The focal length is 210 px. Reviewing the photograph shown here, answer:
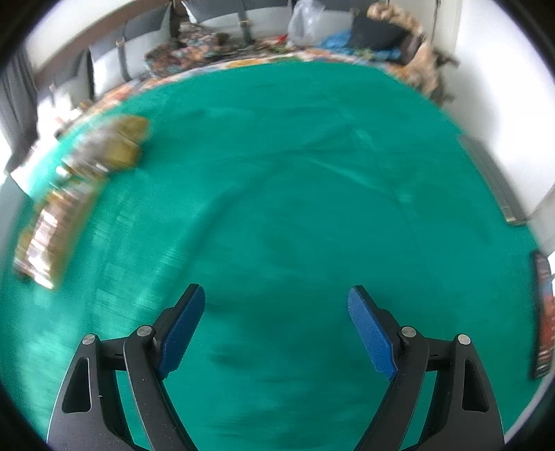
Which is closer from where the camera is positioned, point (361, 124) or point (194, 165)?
point (194, 165)

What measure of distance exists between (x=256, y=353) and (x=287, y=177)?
0.134m

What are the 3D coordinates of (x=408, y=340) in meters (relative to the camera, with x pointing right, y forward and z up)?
(0.051, 0.061, -0.042)

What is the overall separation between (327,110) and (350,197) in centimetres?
14.5

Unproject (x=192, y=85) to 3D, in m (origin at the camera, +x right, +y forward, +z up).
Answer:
(-0.160, 0.323, 0.279)

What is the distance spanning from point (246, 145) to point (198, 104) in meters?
0.149

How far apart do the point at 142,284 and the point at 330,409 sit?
0.148 m

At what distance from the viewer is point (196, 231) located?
5.93 inches

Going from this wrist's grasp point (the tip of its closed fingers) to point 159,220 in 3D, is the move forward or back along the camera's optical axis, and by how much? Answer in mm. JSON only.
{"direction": "forward", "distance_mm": 29}

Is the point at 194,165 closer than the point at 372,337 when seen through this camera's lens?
No

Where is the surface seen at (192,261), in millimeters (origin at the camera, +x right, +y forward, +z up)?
(-56, 139, -21)

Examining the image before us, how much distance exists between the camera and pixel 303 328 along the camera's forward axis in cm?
11.4

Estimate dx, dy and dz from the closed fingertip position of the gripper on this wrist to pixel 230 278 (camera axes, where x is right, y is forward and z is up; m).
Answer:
(-0.029, 0.002, 0.006)

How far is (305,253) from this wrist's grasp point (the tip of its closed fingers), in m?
0.029

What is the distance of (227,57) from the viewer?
2.099 ft

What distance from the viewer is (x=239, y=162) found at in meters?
0.186

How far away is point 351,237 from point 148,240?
153mm

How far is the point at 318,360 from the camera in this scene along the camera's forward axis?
0.103m

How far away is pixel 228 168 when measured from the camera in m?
0.183

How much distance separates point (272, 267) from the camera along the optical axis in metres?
0.134

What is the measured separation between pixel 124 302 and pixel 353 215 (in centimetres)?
18.3

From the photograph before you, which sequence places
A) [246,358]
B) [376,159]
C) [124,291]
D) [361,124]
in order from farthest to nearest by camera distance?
[361,124] → [376,159] → [124,291] → [246,358]

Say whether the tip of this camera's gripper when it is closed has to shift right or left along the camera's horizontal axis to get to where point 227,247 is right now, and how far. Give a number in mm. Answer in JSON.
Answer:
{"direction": "left", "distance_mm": 33}

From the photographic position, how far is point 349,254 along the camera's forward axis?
0.136 meters

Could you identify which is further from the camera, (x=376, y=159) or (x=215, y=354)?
(x=376, y=159)

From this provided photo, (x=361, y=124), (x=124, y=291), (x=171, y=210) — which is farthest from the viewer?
(x=361, y=124)

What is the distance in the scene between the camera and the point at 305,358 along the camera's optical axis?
0.104 m
